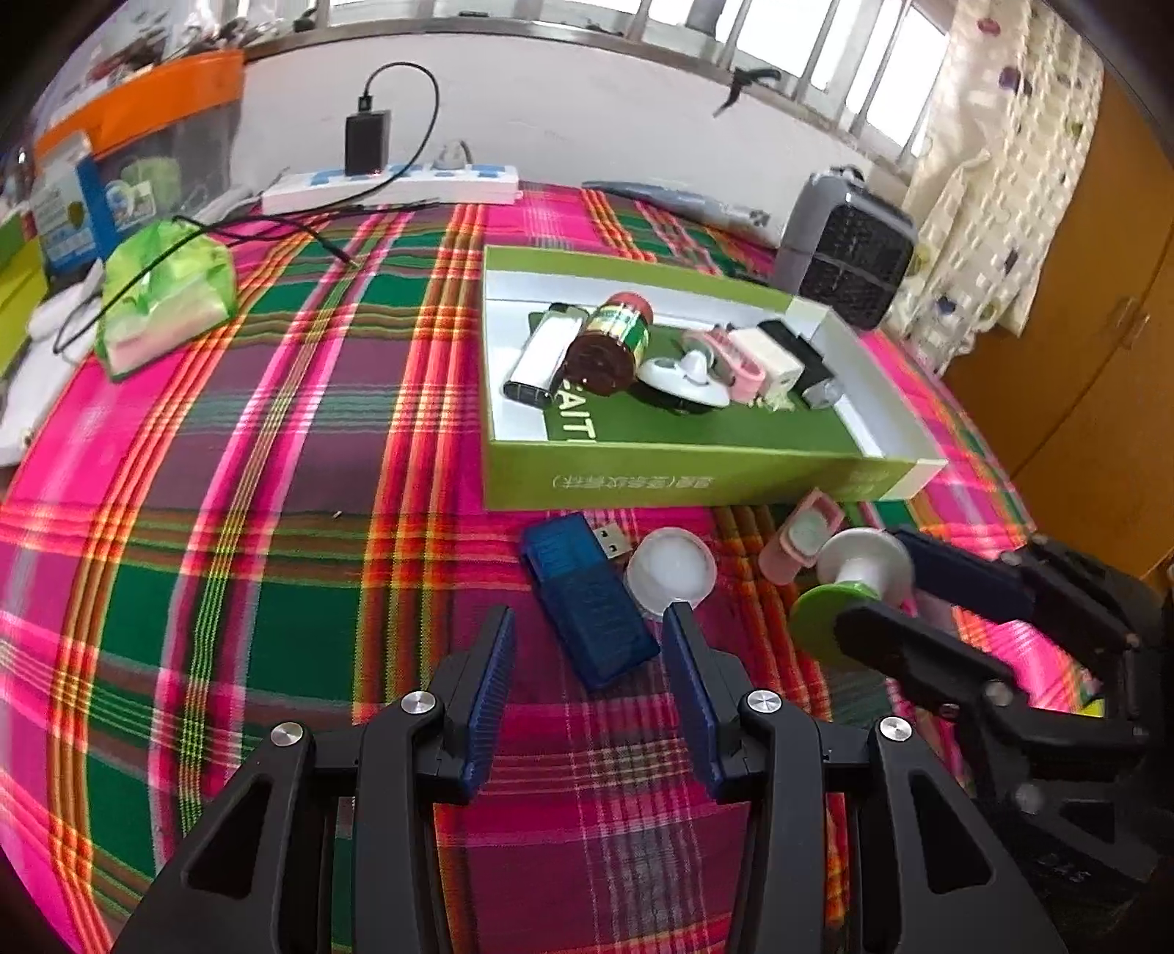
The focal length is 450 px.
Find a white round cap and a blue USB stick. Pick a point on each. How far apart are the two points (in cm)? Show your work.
White round cap: at (671, 573), depth ≈ 13.6 cm
Blue USB stick: at (587, 595), depth ≈ 13.0 cm
Difference across the image ≈ 2.6 cm
Depth difference = 13.6 − 13.0 = 0.6 cm
Total distance = √(difference across the image² + depth difference²) = √(2.6² + 0.6²) = 2.7 cm
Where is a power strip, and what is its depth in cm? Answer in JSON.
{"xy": [471, 190], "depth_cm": 33.3}
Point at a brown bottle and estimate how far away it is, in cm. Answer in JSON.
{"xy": [612, 342], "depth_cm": 18.1}
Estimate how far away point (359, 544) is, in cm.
13.7
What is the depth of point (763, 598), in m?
0.159
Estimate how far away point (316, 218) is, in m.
0.291
